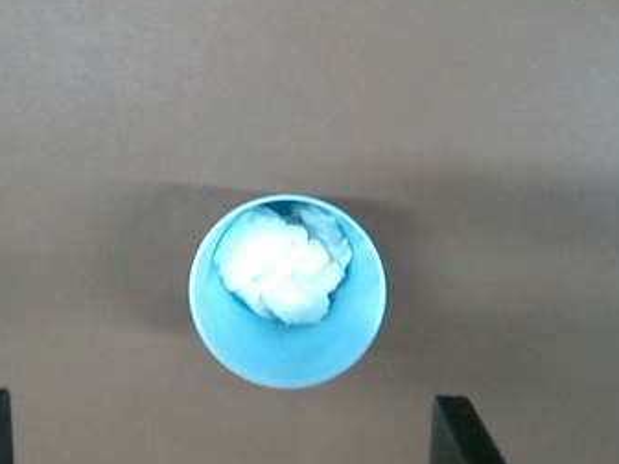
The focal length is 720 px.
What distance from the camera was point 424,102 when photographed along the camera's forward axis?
35.5cm

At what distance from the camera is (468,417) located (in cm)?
14.4

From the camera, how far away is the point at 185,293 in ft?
1.20

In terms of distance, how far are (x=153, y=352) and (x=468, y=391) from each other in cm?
16.4

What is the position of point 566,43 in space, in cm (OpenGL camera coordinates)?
(12.7, 9.4, -35.2)

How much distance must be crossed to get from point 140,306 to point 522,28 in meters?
0.24

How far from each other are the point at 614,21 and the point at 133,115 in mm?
243

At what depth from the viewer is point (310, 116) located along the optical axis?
0.35 metres

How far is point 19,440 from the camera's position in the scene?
377mm

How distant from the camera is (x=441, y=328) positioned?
0.38 m

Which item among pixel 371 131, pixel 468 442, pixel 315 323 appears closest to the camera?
pixel 468 442

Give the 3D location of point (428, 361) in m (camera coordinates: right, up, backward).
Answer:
(0.060, -0.066, -0.378)

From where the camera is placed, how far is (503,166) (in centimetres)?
36.2

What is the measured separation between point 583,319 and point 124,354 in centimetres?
23.6

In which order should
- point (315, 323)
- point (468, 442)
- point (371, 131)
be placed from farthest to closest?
point (371, 131) > point (315, 323) > point (468, 442)

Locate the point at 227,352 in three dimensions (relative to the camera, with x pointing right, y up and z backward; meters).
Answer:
(-0.034, -0.048, -0.295)

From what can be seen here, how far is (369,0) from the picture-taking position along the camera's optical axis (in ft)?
1.13

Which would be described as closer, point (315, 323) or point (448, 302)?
point (315, 323)

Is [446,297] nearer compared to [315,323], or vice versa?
[315,323]

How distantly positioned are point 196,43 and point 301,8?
5.5cm

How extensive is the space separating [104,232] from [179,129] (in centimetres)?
6.5

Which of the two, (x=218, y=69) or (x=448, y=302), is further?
(x=448, y=302)

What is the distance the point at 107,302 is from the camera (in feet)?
1.20
